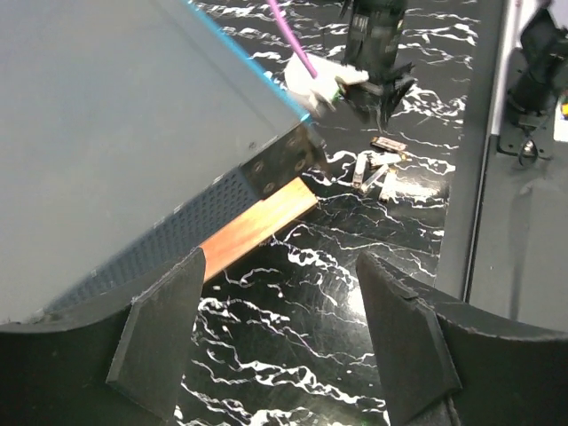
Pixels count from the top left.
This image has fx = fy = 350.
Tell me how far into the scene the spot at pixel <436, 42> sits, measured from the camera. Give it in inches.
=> 23.7 in.
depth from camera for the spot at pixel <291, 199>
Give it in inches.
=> 20.7 in.
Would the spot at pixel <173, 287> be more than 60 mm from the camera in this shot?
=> Yes.
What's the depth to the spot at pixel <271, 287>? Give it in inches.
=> 19.4 in.
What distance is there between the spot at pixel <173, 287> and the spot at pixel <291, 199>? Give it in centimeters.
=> 43.0 cm.
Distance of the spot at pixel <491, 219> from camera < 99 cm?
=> Yes.
